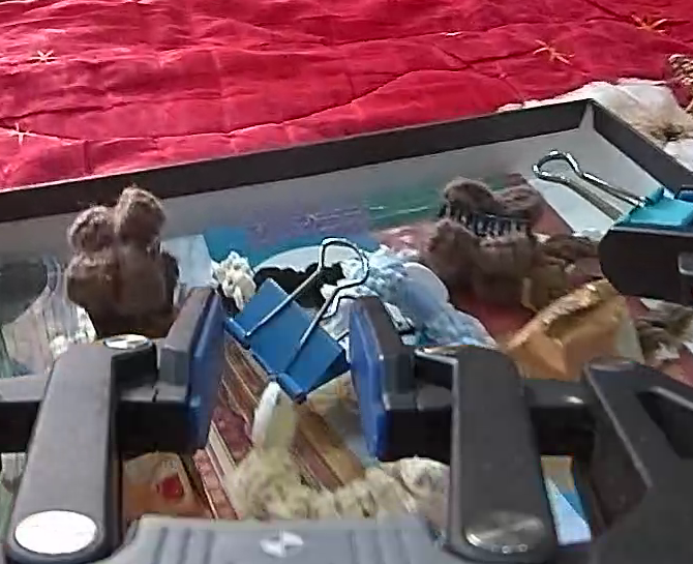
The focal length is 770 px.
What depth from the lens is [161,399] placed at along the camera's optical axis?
0.106 m

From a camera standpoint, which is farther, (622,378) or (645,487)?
(622,378)

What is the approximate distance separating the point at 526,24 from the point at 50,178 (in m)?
0.361

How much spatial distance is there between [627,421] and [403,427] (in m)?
0.029

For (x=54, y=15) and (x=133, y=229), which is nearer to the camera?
(x=133, y=229)

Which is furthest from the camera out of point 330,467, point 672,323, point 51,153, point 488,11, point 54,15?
point 488,11

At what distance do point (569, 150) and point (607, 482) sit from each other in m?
0.313

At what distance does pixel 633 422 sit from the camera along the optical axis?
86 millimetres

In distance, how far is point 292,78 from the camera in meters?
0.458

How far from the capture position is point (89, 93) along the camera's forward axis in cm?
42.6

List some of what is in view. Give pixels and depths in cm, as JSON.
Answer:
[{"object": "red quilt", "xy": [190, 57], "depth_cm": 45.5}, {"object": "black tray", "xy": [252, 166], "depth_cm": 31.9}, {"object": "dark blue binder clip", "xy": [289, 332], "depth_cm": 14.7}]

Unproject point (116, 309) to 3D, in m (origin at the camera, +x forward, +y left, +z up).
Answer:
(0.239, 0.073, -0.010)

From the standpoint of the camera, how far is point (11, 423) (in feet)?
0.307

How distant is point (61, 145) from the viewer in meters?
0.381

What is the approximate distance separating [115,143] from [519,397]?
338 mm

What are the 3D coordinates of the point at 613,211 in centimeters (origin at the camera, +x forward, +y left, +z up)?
(35.5, -12.9, 3.0)

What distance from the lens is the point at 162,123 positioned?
0.409 meters

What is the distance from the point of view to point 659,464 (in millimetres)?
75
